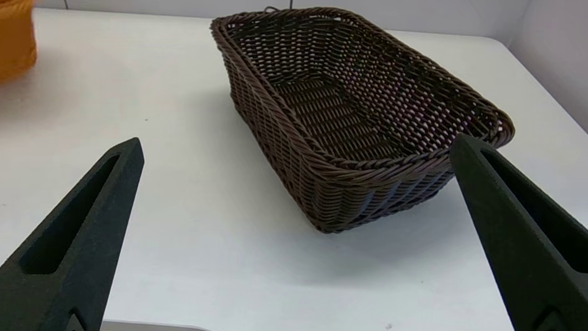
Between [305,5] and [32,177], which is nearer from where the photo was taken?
[32,177]

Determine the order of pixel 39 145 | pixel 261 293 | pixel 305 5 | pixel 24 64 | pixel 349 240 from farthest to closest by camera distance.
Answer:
1. pixel 305 5
2. pixel 24 64
3. pixel 39 145
4. pixel 349 240
5. pixel 261 293

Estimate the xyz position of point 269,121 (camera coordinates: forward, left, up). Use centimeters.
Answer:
(34.7, 2.2, 3.8)

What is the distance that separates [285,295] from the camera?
28.4cm

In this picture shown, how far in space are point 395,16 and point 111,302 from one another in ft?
2.034

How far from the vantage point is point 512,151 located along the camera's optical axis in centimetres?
45.4

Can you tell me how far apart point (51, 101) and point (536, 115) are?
0.598 meters

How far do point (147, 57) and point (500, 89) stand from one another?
1.646ft

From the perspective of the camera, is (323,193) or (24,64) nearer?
(323,193)

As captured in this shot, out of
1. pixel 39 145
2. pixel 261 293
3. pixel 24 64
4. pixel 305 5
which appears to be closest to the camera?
pixel 261 293

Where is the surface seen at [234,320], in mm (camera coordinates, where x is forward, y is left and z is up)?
(265, 40, -104)

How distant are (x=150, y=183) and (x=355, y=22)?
29.8 centimetres

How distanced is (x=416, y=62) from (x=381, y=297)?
236 millimetres

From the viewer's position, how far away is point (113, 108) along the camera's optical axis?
459mm

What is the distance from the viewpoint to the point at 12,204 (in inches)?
12.80

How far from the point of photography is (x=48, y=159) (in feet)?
1.234

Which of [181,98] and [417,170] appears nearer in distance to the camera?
[417,170]

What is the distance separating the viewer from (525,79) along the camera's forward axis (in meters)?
0.609

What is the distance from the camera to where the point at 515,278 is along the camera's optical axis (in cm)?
9.2

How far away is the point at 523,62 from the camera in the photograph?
682 mm

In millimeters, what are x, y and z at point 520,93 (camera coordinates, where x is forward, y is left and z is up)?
(571, -306, 99)

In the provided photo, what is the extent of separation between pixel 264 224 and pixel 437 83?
0.691ft

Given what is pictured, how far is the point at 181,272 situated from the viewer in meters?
0.289
